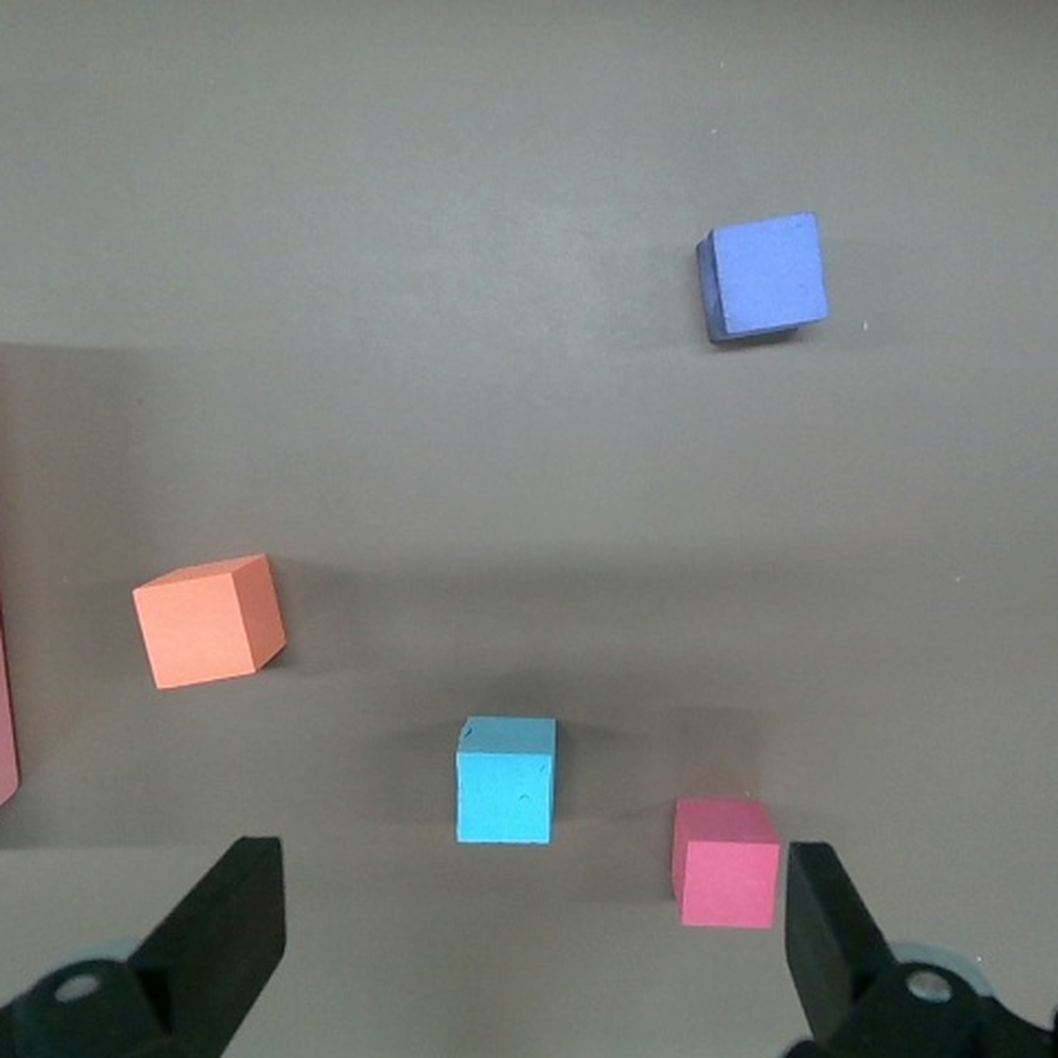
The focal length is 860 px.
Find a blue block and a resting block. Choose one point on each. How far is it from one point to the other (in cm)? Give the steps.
Blue block: pixel (759, 265), depth ≈ 47.4 cm
Resting block: pixel (505, 750), depth ≈ 51.9 cm
Offset in the image plane ≈ 31.6 cm
Depth offset = 51.9 - 47.4 = 4.5 cm
Straight-line distance = sqrt(offset in the image plane^2 + depth offset^2) = sqrt(31.6^2 + 4.5^2) = 31.9 cm
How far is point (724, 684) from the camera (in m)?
0.575
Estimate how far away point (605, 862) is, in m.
0.595
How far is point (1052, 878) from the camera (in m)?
0.608
